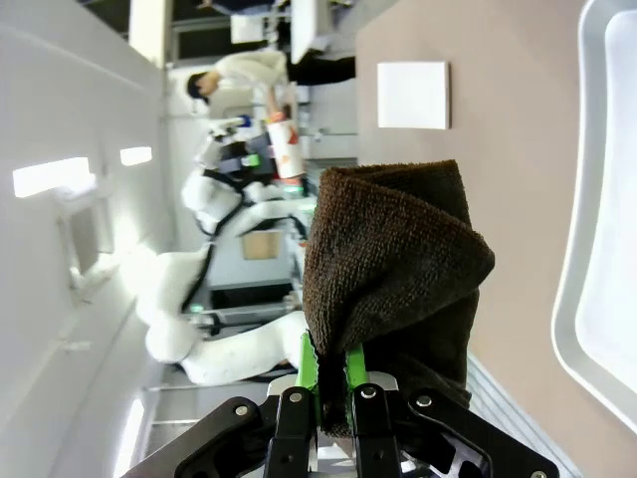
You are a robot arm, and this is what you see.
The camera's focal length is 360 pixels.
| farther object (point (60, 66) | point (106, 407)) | point (106, 407) |
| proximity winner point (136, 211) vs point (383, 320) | point (383, 320) |
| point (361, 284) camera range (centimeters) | 12.8 |
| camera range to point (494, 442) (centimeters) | 7.7 |
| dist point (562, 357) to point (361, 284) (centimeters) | 29.4 |
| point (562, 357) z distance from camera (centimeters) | 29.0 |
